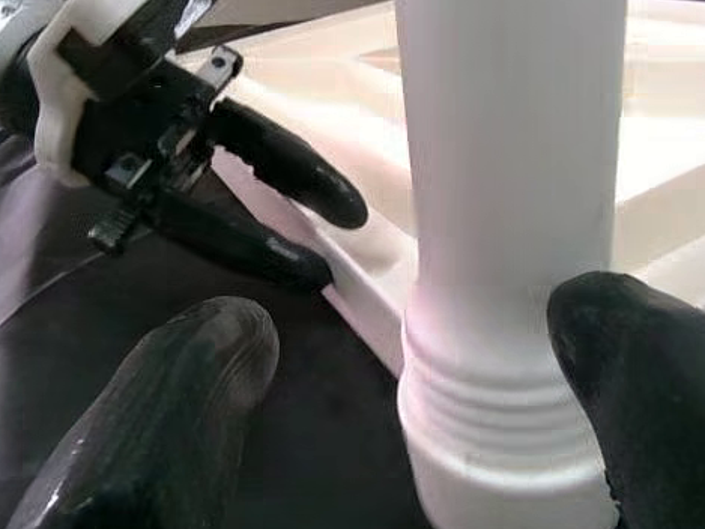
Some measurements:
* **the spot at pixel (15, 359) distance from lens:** 244 mm
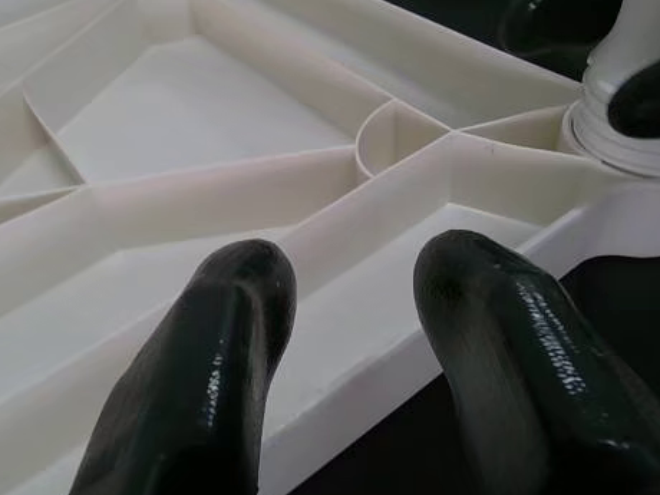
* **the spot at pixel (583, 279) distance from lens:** 181 mm
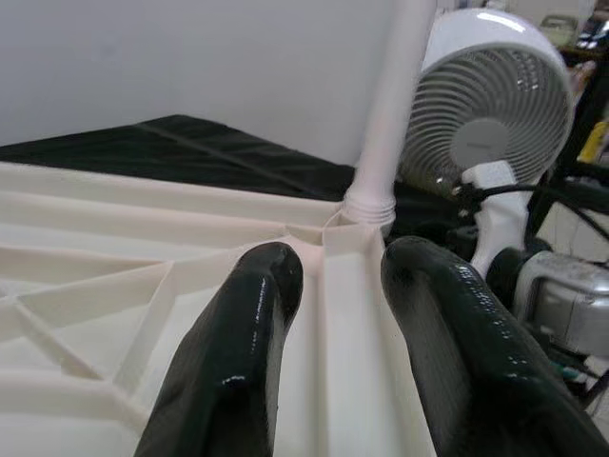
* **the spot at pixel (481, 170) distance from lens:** 331 mm
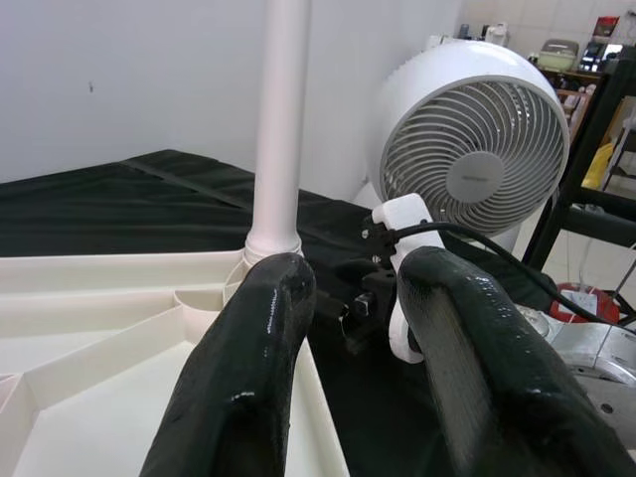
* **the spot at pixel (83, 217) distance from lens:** 456 mm
